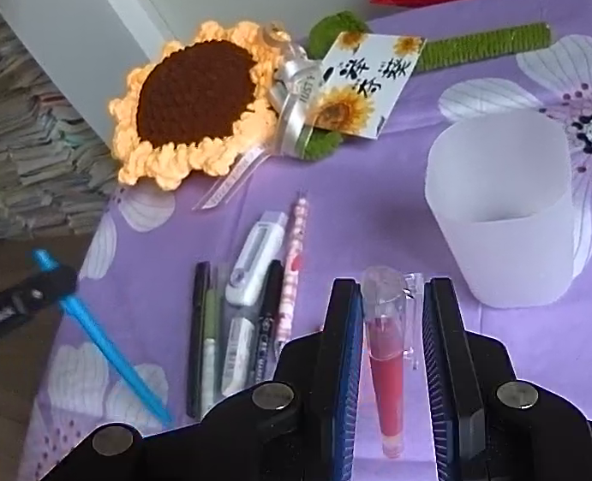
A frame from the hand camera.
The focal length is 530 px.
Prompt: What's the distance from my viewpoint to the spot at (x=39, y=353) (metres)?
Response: 1.321 m

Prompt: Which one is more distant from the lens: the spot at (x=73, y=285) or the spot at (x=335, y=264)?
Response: the spot at (x=335, y=264)

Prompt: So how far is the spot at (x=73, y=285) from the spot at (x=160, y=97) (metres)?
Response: 0.252 m

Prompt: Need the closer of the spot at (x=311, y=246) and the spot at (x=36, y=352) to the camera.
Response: the spot at (x=311, y=246)

